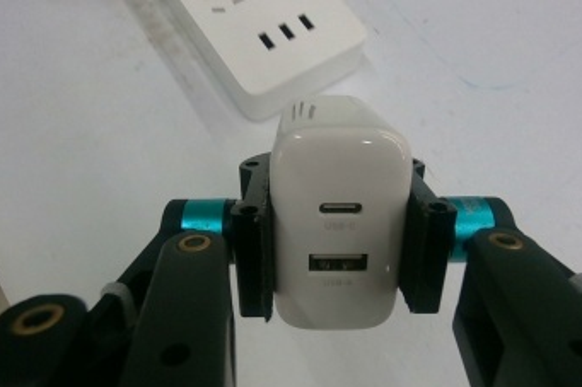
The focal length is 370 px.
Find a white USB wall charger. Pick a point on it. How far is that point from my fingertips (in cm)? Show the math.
Where the fingertips would meet: pixel (327, 225), depth ≈ 11.2 cm
White USB wall charger: pixel (338, 225), depth ≈ 8.9 cm
Forward = object depth - fingertip depth = 8.9 - 11.2 = -2.3 cm
Right of the fingertips ≈ 0.1 cm
Down from the fingertips ≈ -0.1 cm
Straight-line distance = sqrt(forward^2 + right^2 + down^2) = sqrt((-2.3)^2 + 0.1^2 + (-0.1)^2) = 2.3 cm
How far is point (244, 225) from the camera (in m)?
0.082
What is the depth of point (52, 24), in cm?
24.2
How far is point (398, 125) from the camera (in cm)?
24.0
